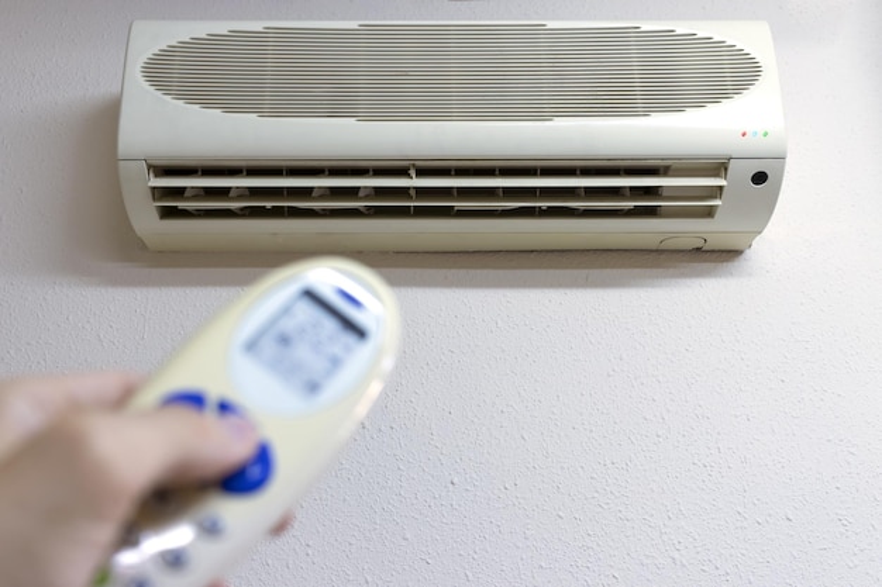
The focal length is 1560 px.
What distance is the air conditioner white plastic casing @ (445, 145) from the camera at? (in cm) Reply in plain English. The camera is separated from the air conditioner white plastic casing @ (445, 145) by 183.0 centimetres.
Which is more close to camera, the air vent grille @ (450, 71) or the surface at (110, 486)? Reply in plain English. Comparing the air vent grille @ (450, 71) and the surface at (110, 486), the smaller distance from the camera belongs to the surface at (110, 486).
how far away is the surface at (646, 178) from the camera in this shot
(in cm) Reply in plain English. The surface at (646, 178) sits 184.8 centimetres from the camera.
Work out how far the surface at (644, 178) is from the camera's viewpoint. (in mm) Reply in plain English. In this image, the depth of the surface at (644, 178) is roughly 1848 millimetres.
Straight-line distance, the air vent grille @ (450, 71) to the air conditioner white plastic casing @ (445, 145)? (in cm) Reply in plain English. The distance of the air vent grille @ (450, 71) from the air conditioner white plastic casing @ (445, 145) is about 11.4 centimetres.
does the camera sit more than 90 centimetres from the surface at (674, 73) yes
